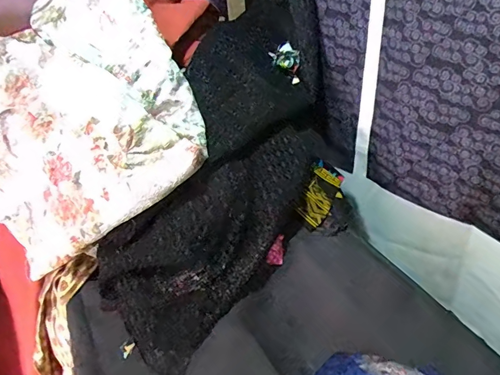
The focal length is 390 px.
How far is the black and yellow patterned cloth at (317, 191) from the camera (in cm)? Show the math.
Opposite edges: (332, 167), (310, 228)
Real size ≈ 12.1 cm
Size in the image = √((332 − 310)² + (228 − 167)²) = 65 px
Distance = focal length × real size / size in the image = 390 × 12.1 / 65 = 72.6 cm
